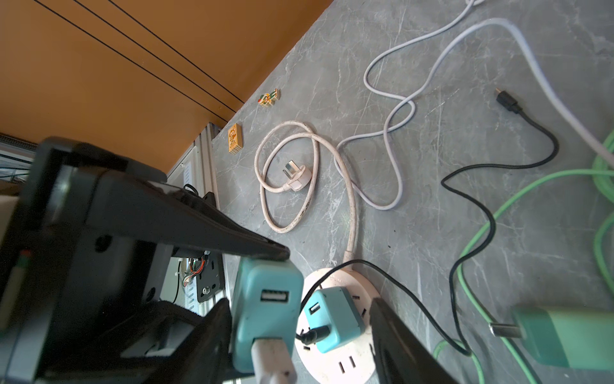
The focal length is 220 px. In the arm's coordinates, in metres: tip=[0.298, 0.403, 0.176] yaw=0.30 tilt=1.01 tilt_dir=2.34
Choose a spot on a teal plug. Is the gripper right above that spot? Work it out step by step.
Teal plug: at (553, 333)
Spot straight below the gripper: (301, 310)
Error right in the image ≈ 0.096 m
Error up in the image ≈ -0.013 m
Image right, in the arm's axes = (cos(yaw), sin(yaw)) = (cos(0.30), sin(0.30)) = (0.955, 0.296)
Image up, in the arm's axes = (-sin(yaw), cos(yaw)) = (-0.296, 0.955)
Move = error right × image right + error up × image up = 0.096 × (0.955, 0.296) + (-0.013) × (-0.296, 0.955) = (0.096, 0.016) m
Goal = tip + move = (0.298, 0.403) + (0.096, 0.016) = (0.394, 0.419) m
Distance to move = √(0.096² + 0.016²) = 0.097 m
Lined up (within 0.02 m)? 0.097 ≥ 0.02, so no
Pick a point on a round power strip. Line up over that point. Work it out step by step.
Round power strip: at (346, 364)
Spot straight below the gripper: (301, 310)
Error right in the image ≈ -0.045 m (as if seen from straight overhead; perspective puts the point's pixel right of the landing spot)
Error up in the image ≈ -0.053 m
Image right, in the arm's axes = (cos(yaw), sin(yaw)) = (cos(0.30), sin(0.30)) = (0.955, 0.296)
Image up, in the arm's axes = (-sin(yaw), cos(yaw)) = (-0.296, 0.955)
Move = error right × image right + error up × image up = -0.045 × (0.955, 0.296) + (-0.053) × (-0.296, 0.955) = (-0.027, -0.064) m
Goal = tip + move = (0.298, 0.403) + (-0.027, -0.064) = (0.271, 0.339) m
Distance to move = √((-0.027)² + (-0.064)²) = 0.069 m
Lined up already (within 0.02 m)? 0.069 ≥ 0.02, so no
